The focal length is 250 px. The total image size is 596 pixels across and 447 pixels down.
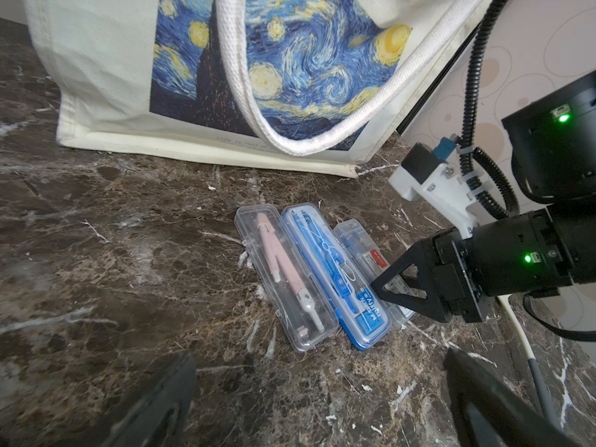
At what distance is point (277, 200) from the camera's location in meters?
0.307

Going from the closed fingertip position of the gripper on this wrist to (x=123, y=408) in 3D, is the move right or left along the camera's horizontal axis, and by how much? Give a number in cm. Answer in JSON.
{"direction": "left", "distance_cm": 5.5}

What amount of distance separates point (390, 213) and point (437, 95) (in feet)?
1.527

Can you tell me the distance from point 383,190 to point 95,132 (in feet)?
1.263

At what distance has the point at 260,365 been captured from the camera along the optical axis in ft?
0.621

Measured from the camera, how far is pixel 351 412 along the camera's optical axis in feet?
0.633

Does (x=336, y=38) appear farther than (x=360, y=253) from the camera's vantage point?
No

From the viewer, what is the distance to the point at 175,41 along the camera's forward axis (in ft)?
0.602

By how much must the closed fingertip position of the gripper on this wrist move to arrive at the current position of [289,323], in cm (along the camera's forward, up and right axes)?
(10.9, -2.6, -1.4)

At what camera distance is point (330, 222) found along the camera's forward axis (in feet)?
1.060

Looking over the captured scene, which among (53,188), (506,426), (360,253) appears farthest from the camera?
(360,253)

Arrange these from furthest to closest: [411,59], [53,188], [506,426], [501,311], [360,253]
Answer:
[501,311], [360,253], [53,188], [411,59], [506,426]

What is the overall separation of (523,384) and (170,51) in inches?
19.15

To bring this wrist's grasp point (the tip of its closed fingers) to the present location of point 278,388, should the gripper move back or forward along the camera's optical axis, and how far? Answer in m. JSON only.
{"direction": "forward", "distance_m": 0.089}

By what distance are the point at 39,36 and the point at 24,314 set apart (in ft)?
0.539

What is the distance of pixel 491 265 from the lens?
0.602 feet

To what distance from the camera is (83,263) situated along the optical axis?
187 mm

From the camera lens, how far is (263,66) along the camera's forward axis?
201 mm

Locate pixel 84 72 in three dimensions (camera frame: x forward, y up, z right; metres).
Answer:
(0.194, 0.103, -0.153)

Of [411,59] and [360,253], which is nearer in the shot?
[411,59]

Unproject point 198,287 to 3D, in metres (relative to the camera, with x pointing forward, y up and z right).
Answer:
(0.207, -0.048, -0.078)

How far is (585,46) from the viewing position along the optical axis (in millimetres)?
416

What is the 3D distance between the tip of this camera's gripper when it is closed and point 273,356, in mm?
115

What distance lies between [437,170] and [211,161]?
23.6cm

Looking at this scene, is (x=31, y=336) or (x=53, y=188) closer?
(x=31, y=336)

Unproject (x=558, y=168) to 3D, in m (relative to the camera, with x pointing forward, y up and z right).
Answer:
(0.143, 0.032, 0.164)
